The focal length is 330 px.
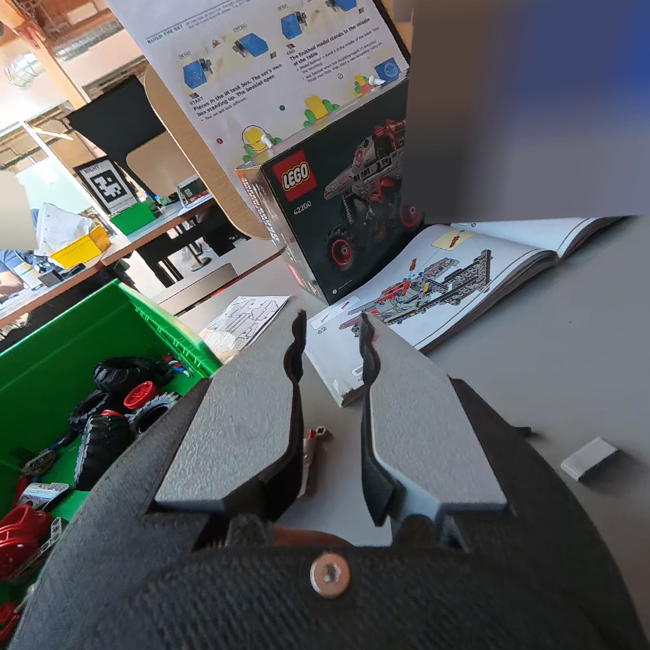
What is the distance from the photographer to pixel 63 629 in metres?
0.05

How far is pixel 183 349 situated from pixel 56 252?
1.81 meters

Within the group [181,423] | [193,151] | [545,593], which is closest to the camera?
[545,593]

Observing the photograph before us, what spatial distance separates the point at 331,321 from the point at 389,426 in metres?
0.24

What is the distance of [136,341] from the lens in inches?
15.15

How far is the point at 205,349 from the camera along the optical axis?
0.16m

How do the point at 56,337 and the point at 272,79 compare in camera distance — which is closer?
the point at 56,337

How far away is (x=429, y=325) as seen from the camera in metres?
0.24

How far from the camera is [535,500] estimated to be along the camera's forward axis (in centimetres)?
6.1

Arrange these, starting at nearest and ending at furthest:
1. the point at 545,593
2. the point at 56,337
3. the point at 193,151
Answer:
the point at 545,593
the point at 56,337
the point at 193,151

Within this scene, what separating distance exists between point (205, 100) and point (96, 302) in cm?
25.6

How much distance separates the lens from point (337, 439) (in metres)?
0.21

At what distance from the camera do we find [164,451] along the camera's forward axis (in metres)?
0.07

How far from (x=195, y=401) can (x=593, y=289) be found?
9.95 inches

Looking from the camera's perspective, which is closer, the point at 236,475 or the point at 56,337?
the point at 236,475

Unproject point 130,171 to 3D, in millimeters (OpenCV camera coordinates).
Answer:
(-845, -659, 1507)

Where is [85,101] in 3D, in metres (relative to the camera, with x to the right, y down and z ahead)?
(-3.488, -3.230, 5.148)

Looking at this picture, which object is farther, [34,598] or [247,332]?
[247,332]

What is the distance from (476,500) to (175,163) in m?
1.81

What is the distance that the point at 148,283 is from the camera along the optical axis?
325.0 centimetres

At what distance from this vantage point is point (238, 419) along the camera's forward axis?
0.265ft

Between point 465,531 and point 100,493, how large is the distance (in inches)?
2.75

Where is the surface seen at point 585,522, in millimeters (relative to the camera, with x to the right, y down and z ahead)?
(48, 36, 57)
